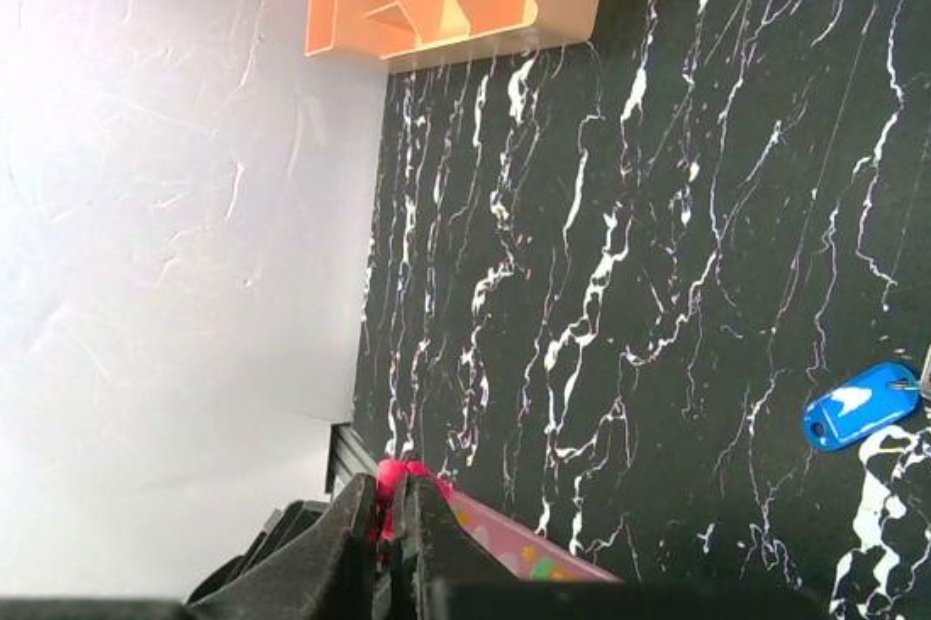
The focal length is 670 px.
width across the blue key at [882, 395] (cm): 2
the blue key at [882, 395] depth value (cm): 25
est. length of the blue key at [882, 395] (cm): 5
